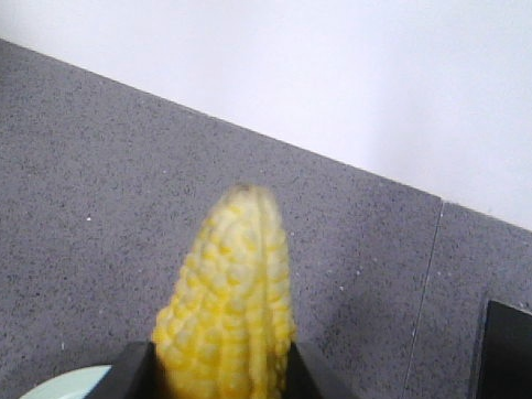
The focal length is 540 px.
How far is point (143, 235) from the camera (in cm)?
52.5
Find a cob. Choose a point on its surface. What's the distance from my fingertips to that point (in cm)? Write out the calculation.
Where the fingertips would meet: pixel (221, 383), depth ≈ 12.0 cm
Cob: pixel (226, 330), depth ≈ 10.3 cm
Ahead = object depth − fingertip depth = 10.3 − 12.0 = -1.7 cm
Right of the fingertips ≈ 0.1 cm
Down from the fingertips ≈ -1.4 cm
Total distance = √(ahead² + right² + down²) = √((-1.7)² + 0.1² + (-1.4)²) = 2.2 cm
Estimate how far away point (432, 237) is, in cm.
55.3
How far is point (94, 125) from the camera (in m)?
0.599
